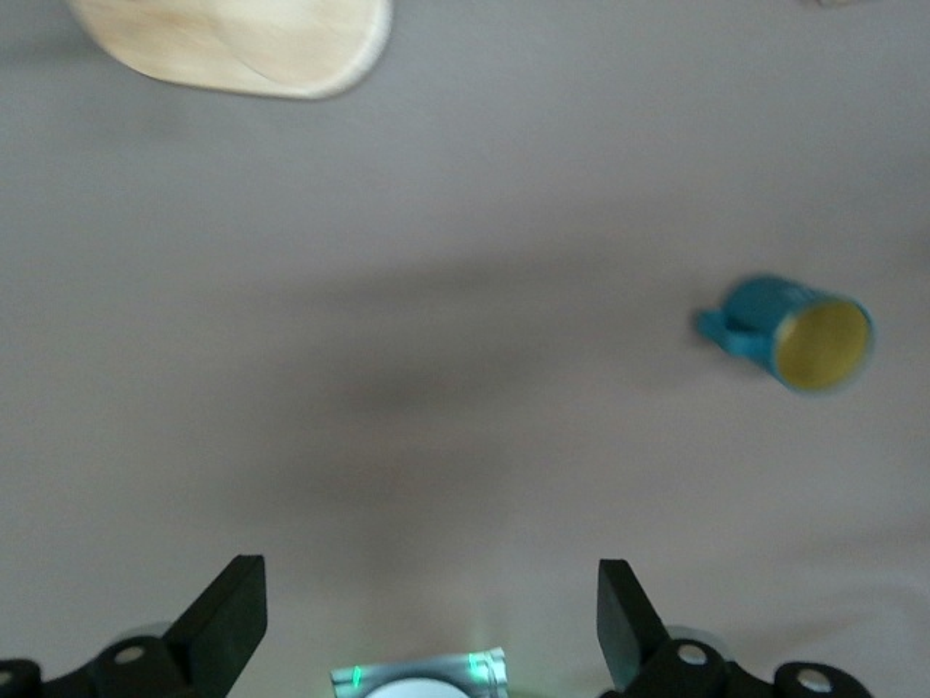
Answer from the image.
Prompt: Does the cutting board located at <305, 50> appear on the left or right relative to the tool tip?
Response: left

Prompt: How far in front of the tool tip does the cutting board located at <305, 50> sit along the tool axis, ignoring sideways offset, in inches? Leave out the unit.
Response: 10.5

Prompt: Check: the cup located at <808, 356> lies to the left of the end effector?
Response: no

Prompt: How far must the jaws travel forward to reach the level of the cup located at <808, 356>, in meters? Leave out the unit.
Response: 0.292

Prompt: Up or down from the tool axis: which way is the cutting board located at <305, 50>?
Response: up

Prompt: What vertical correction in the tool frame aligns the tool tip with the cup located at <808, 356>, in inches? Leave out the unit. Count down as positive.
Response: -1.4

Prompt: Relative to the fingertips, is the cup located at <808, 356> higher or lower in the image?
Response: higher

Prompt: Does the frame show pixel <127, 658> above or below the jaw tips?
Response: below

